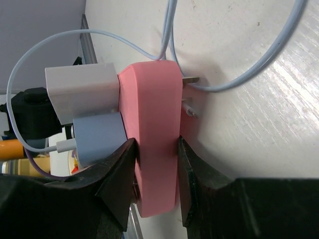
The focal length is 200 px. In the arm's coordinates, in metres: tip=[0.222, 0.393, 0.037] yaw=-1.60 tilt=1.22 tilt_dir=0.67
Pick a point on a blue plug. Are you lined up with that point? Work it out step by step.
Blue plug: pixel (97, 137)
Where the gripper would land, going straight down: (183, 139)
Offset right in the image: about -0.043 m
Offset up in the image: about 0.000 m
Image right, in the arm's axes = (cos(yaw), sin(yaw)) = (cos(-1.60), sin(-1.60)) = (-0.029, -1.000)
Image up, in the arm's axes = (-sin(yaw), cos(yaw)) = (1.000, -0.029)
Move = offset right * image right + offset up * image up = -0.043 * (-0.029, -1.000) + 0.000 * (1.000, -0.029) = (0.001, 0.043) m
Goal = tip + move = (0.222, 0.393) + (0.001, 0.043) = (0.223, 0.436) m
Length of the move = sqrt(0.001^2 + 0.043^2) = 0.043 m
Lined up (within 0.02 m)? 0.043 >= 0.02, so no
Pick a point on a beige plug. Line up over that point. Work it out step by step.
Beige plug: pixel (82, 89)
Where the gripper would land, going straight down: (183, 139)
Offset right in the image: about -0.036 m
Offset up in the image: about 0.040 m
Image right, in the arm's axes = (cos(yaw), sin(yaw)) = (cos(-1.60), sin(-1.60)) = (-0.029, -1.000)
Image up, in the arm's axes = (-sin(yaw), cos(yaw)) = (1.000, -0.029)
Move = offset right * image right + offset up * image up = -0.036 * (-0.029, -1.000) + 0.040 * (1.000, -0.029) = (0.041, 0.035) m
Goal = tip + move = (0.222, 0.393) + (0.041, 0.035) = (0.263, 0.428) m
Length of the move = sqrt(0.041^2 + 0.035^2) = 0.054 m
Lined up before the move (within 0.02 m)? 0.054 >= 0.02, so no
